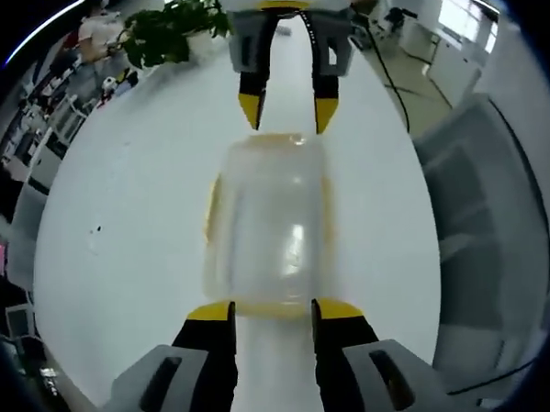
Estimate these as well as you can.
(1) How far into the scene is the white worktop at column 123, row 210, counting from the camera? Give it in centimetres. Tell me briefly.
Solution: The depth is 27.7 centimeters.
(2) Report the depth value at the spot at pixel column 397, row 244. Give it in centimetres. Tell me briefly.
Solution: Approximately 21.5 centimeters.
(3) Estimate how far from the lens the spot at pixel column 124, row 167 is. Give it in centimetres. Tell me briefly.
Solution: 32.0 centimeters or so.
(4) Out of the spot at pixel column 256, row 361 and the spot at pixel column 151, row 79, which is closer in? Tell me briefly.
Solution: the spot at pixel column 256, row 361
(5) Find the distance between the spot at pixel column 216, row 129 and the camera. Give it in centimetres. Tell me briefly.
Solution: Roughly 32.0 centimeters.
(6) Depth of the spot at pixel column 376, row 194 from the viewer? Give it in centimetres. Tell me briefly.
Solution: Maybe 24.5 centimeters.
